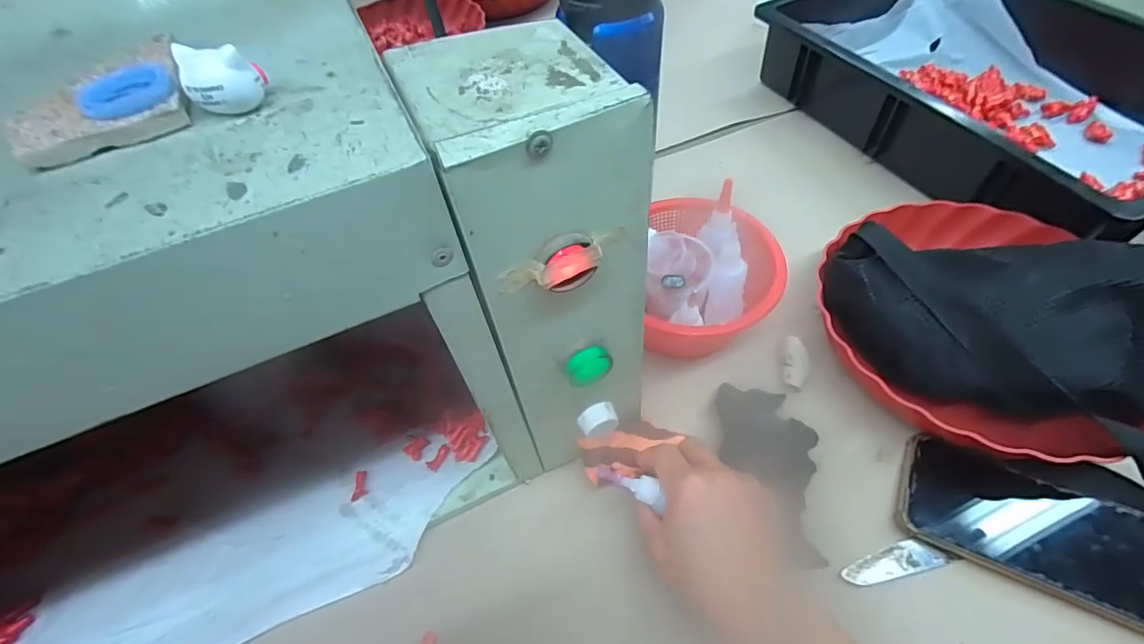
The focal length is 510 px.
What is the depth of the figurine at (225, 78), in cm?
17.8
